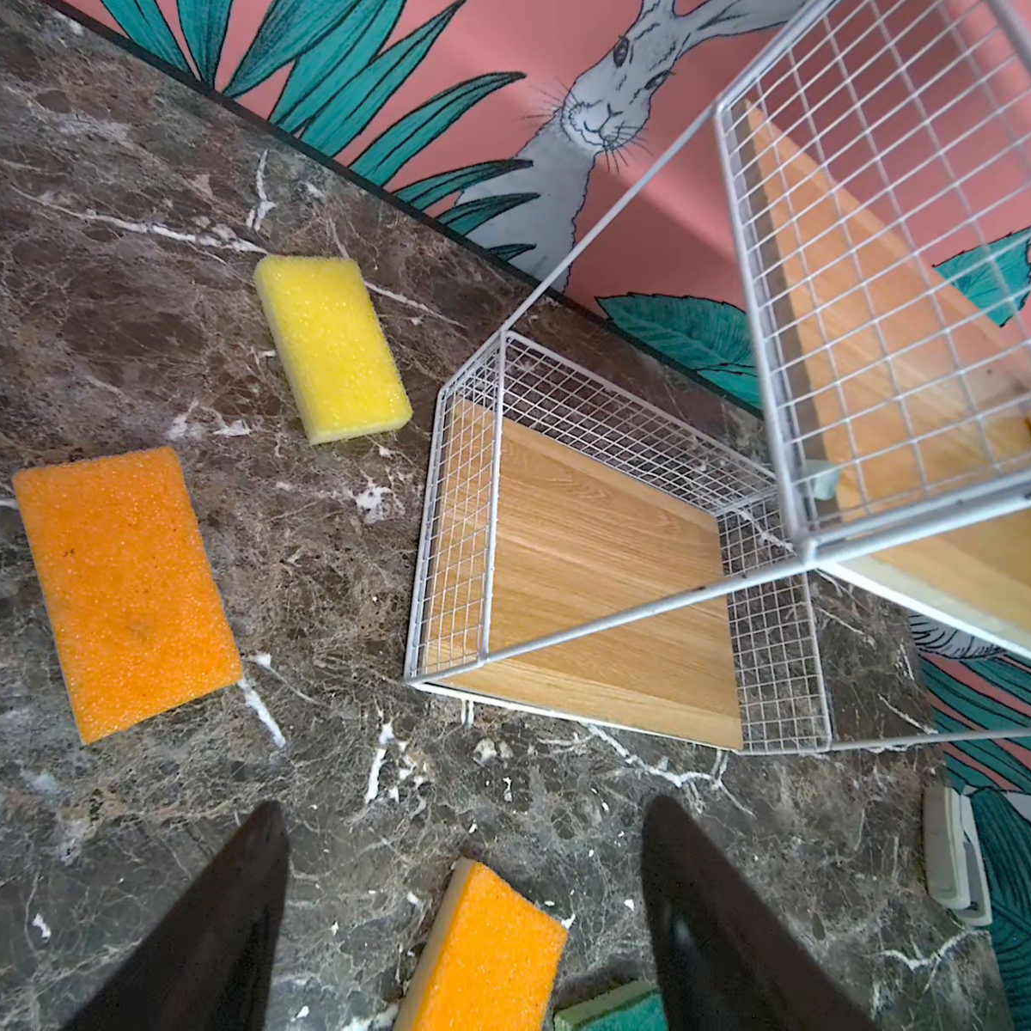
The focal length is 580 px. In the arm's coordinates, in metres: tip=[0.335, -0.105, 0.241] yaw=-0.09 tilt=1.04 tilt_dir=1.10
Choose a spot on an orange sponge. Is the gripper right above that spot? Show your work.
Orange sponge: at (136, 610)
Going straight down, the gripper lands at: (196, 811)
Error right in the image ~ -0.044 m
Error up in the image ~ 0.077 m
Image right, in the arm's axes = (cos(yaw), sin(yaw)) = (cos(-0.09), sin(-0.09)) = (0.996, -0.090)
Image up, in the arm's axes = (-sin(yaw), cos(yaw)) = (0.090, 0.996)
Move = error right * image right + error up * image up = -0.044 * (0.996, -0.090) + 0.077 * (0.090, 0.996) = (-0.037, 0.081) m
New position = tip + move = (0.335, -0.105) + (-0.037, 0.081) = (0.298, -0.024) m
Length of the move = sqrt((-0.037)**2 + 0.081**2) = 0.089 m
Lined up (within 0.02 m)? 0.089 >= 0.02, so no
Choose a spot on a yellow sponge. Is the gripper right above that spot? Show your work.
Yellow sponge: at (314, 295)
Going straight down, the gripper lands at: (196, 811)
Error right in the image ~ 0.013 m
Error up in the image ~ 0.278 m
Image right, in the arm's axes = (cos(yaw), sin(yaw)) = (cos(-0.09), sin(-0.09)) = (0.996, -0.090)
Image up, in the arm's axes = (-sin(yaw), cos(yaw)) = (0.090, 0.996)
Move = error right * image right + error up * image up = 0.013 * (0.996, -0.090) + 0.278 * (0.090, 0.996) = (0.038, 0.276) m
New position = tip + move = (0.335, -0.105) + (0.038, 0.276) = (0.373, 0.171) m
Length of the move = sqrt(0.038**2 + 0.276**2) = 0.279 m
Lined up (within 0.02 m)? 0.279 >= 0.02, so no
